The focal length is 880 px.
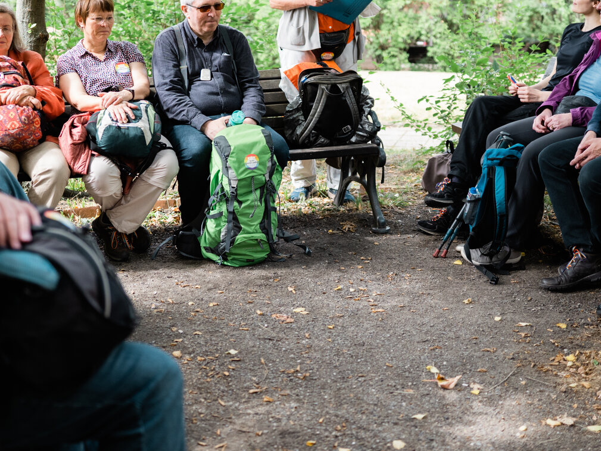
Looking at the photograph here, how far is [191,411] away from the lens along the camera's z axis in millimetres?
3604

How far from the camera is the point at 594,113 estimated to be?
207 inches

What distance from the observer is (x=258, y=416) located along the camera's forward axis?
3.58 meters

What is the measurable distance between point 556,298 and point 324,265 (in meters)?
1.40

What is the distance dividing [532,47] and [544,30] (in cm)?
1305

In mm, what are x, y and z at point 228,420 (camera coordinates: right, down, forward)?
(-287, 773, 3538)

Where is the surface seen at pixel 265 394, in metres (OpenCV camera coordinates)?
(-0.15, 0.71, 3.79)

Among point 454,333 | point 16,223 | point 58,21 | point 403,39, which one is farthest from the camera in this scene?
point 403,39

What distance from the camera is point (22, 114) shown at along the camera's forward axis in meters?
5.02

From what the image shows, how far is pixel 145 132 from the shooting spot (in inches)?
209

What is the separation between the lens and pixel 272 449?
10.9ft

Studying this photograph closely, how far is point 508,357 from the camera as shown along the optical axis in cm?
421

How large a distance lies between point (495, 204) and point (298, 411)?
2.39m

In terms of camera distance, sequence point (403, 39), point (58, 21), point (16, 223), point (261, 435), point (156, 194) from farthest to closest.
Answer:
point (403, 39) > point (58, 21) > point (156, 194) > point (261, 435) > point (16, 223)

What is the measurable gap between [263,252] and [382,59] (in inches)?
543

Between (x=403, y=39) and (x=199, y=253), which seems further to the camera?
(x=403, y=39)

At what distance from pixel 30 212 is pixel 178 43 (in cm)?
393

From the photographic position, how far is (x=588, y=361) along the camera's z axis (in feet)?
13.6

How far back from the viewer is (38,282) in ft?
6.11

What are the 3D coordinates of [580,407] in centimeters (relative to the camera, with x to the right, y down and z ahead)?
(114, 74, 370)

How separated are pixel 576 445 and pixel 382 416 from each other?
739 mm

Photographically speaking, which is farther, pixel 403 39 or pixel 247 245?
pixel 403 39

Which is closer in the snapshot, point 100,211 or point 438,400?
point 438,400
